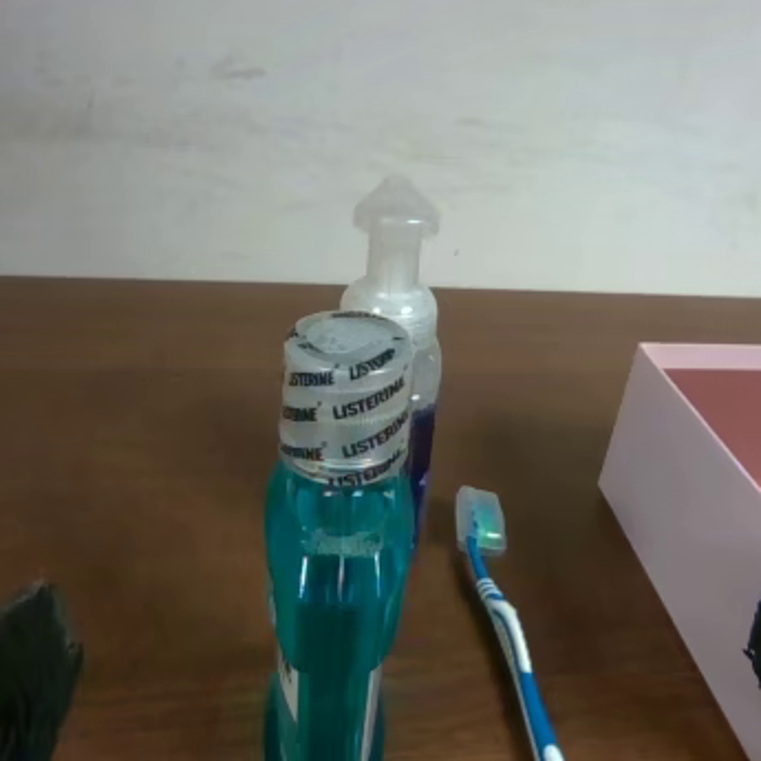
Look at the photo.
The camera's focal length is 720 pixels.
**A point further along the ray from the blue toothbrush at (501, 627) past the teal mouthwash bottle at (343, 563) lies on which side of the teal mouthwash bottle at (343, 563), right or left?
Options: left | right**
left

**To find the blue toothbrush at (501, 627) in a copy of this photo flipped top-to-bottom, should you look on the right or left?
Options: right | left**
right

